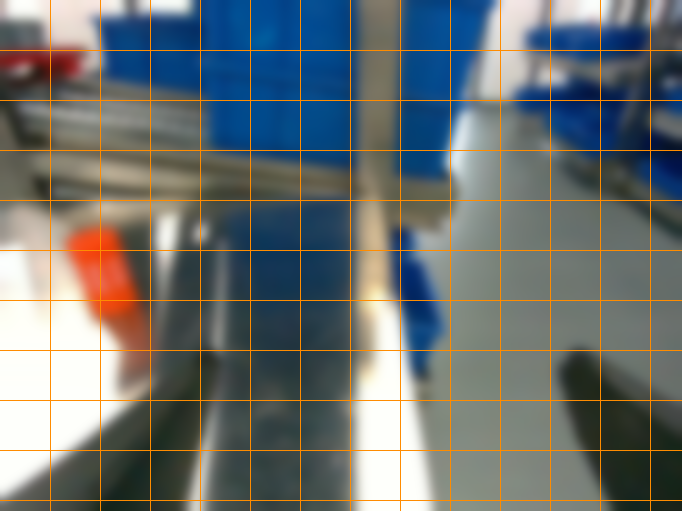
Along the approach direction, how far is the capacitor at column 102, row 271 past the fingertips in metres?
0.283 metres
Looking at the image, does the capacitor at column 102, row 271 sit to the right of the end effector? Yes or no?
No
